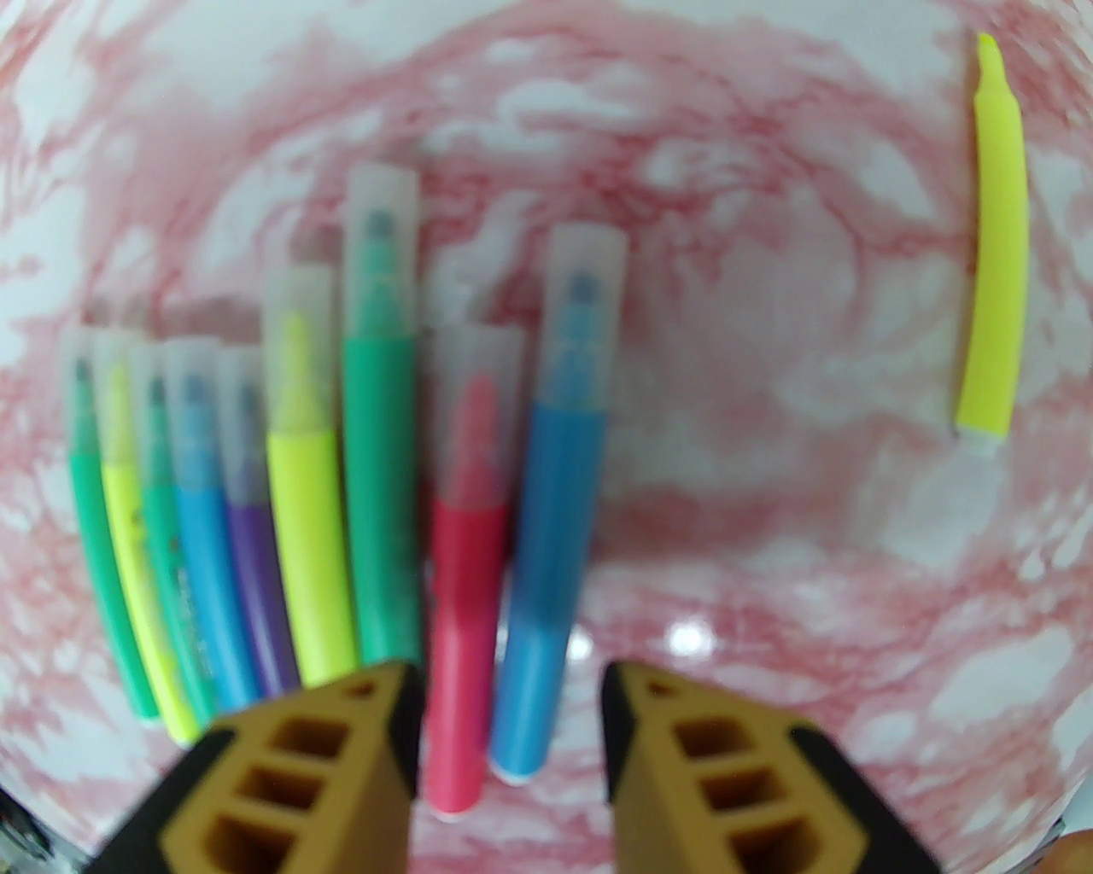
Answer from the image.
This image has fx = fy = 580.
For a two-finger grasp, how wide is the frosted cap located at (586, 259)?
A: 27 mm B: 91 mm C: 50 mm D: 15 mm
Answer:
D
what is distance of the yellow marker located at (984, 410) to the camera
A: 95 mm B: 228 mm C: 62 mm D: 147 mm
Answer:
A
